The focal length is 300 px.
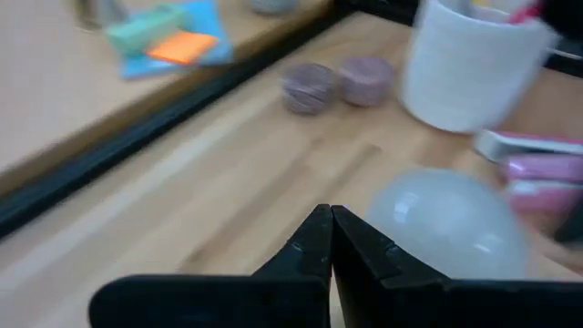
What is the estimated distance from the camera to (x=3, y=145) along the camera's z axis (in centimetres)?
33.1

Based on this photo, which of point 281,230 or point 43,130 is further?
point 43,130

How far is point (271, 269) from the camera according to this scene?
0.061 meters

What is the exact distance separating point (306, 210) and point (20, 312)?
0.234 m

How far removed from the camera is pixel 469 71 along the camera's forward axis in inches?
10.75

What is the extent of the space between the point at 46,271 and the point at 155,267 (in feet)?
0.298

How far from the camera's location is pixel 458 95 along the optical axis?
0.294 m

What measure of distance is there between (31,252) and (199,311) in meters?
0.310

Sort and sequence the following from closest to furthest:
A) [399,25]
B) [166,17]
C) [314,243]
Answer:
[314,243] < [166,17] < [399,25]

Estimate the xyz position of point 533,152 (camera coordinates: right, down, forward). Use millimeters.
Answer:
(229, -13, 279)

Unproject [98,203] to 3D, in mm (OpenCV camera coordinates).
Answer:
(-188, 36, 282)

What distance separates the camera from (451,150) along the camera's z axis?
314mm

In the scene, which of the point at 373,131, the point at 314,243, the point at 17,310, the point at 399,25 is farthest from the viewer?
the point at 399,25

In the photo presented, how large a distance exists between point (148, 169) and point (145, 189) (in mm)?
28

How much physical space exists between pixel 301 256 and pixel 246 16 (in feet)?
1.793

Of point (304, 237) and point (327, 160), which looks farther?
point (327, 160)

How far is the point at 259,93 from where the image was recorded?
0.388m

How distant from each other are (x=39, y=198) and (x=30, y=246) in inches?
1.72

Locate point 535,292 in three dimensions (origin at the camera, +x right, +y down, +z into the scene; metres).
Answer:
(0.028, 0.014, 0.034)

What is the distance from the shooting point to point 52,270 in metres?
0.242

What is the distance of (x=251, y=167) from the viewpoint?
30.6cm

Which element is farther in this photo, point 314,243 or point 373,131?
point 373,131

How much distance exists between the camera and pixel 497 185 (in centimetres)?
28.3
